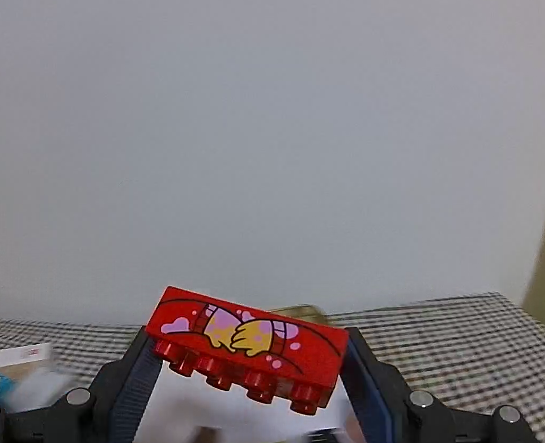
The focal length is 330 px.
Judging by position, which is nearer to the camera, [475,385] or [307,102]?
[475,385]

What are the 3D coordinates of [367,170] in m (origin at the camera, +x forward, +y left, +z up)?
(0.387, -0.117, 0.063)

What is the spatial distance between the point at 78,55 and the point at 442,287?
1.995ft

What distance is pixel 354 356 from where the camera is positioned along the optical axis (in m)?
0.10

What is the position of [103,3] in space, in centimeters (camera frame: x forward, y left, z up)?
(32.4, 21.9, 30.1)

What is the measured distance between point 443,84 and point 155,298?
0.49 meters

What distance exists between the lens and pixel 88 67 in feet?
1.14

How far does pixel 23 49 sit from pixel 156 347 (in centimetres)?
51.0

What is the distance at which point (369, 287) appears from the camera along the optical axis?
1.391ft

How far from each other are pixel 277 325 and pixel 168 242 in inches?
13.00

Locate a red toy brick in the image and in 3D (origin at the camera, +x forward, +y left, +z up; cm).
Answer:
(249,346), at (9.8, 0.7, -4.0)

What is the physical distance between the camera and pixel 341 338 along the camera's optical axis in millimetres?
105

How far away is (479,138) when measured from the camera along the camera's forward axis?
376 millimetres

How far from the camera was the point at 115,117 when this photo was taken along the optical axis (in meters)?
0.37

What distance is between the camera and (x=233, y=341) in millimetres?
99

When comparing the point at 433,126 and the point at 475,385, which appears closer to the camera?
the point at 475,385

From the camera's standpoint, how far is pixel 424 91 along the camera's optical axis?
0.36 meters
